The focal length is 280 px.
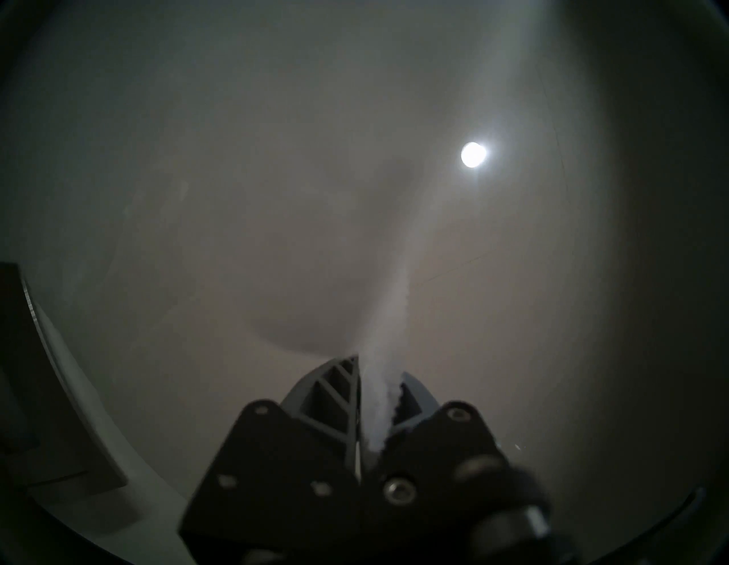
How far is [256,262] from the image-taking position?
0.233 m

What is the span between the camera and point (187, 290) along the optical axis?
0.210 m

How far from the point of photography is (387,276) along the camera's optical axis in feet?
0.944

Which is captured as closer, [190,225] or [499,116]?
[190,225]

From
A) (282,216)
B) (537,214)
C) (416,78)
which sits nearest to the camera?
(282,216)

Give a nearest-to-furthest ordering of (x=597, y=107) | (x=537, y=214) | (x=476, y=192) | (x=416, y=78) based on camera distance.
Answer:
(x=416, y=78) → (x=476, y=192) → (x=537, y=214) → (x=597, y=107)

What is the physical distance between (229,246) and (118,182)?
0.324ft

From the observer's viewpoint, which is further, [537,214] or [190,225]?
[537,214]

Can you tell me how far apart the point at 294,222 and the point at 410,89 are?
204 millimetres

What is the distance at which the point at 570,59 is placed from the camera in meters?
0.456

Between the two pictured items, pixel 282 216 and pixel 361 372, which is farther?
pixel 282 216

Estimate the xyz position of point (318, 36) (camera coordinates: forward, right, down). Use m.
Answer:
(0.238, -0.041, -0.241)

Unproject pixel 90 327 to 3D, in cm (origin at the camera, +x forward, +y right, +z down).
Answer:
(17.8, -20.6, 3.6)

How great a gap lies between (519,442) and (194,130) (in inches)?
24.25

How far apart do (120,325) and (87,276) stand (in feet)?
0.149

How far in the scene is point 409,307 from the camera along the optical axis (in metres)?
0.305

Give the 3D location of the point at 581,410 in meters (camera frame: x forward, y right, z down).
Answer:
(0.543, 0.507, 0.298)

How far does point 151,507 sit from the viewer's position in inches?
7.71

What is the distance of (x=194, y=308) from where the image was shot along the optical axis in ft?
0.699

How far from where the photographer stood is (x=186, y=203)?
0.205m

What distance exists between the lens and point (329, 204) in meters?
0.257

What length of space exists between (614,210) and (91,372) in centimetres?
93.4

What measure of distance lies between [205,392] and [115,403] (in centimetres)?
7.5
